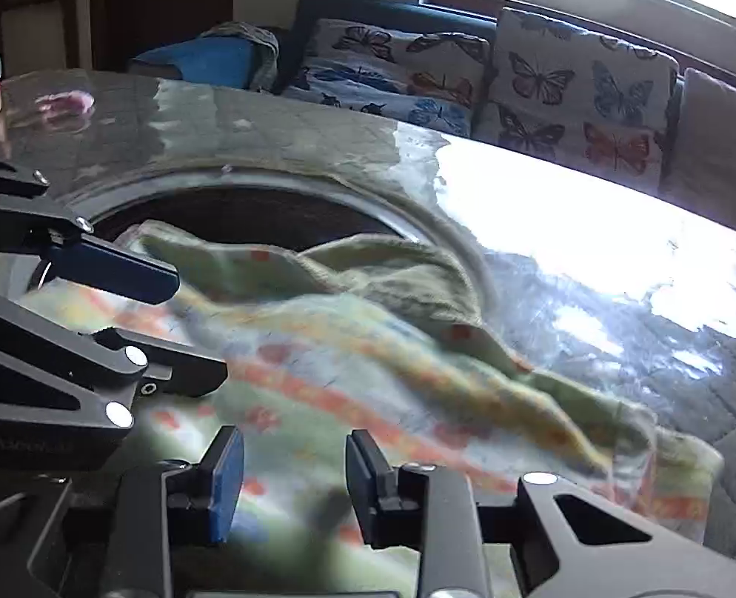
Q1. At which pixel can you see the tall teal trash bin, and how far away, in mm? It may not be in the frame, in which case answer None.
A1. None

Q2. Locate the pink scrap with one point. It may not be in the frame, in which case answer None.
A2. (64,101)

